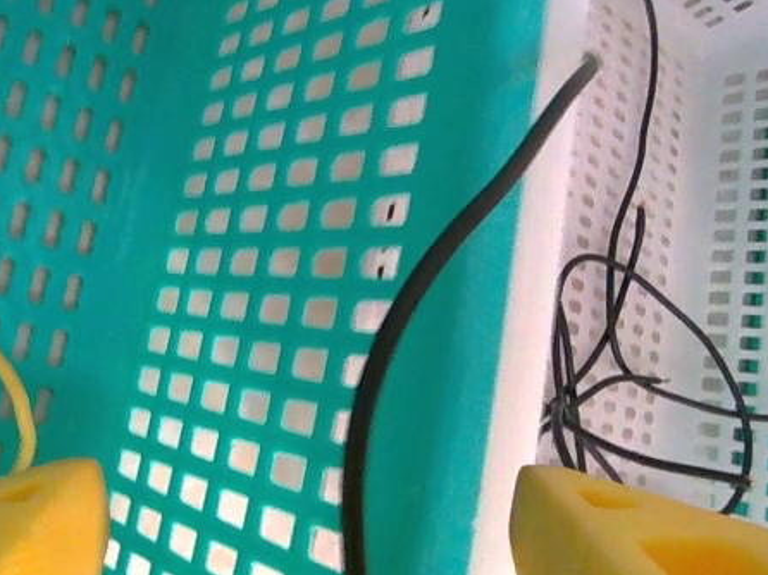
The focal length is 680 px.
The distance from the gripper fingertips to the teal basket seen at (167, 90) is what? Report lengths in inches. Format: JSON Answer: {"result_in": 5.2}
